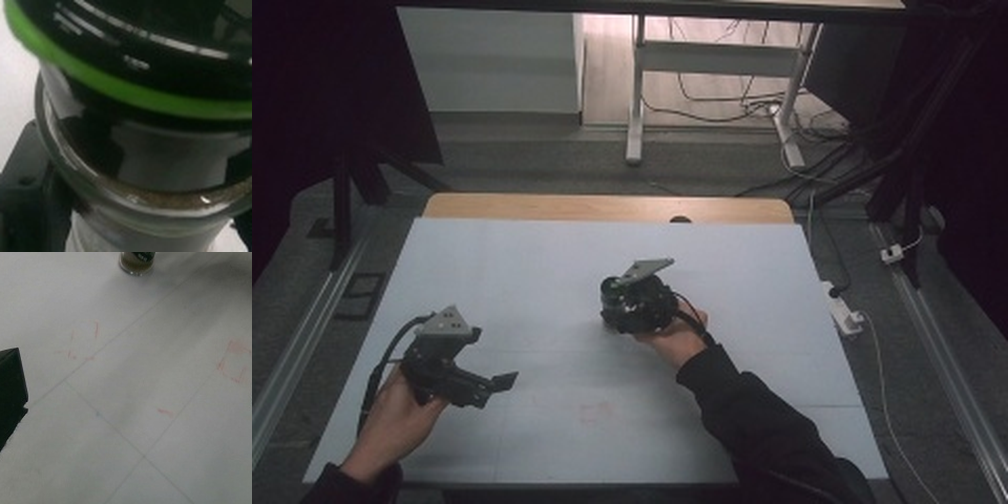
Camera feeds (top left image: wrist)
The image puts the point at (3, 136) at a depth of 15 centimetres.
The camera sees the point at (83, 175) at a depth of 6 centimetres.
Between the point at (236, 248) and the point at (43, 5), the lens is nearest to the point at (43, 5).
The point at (181, 35) appears at a camera distance of 3 centimetres.
In this image, the depth of the point at (208, 3) is roughly 4 centimetres.
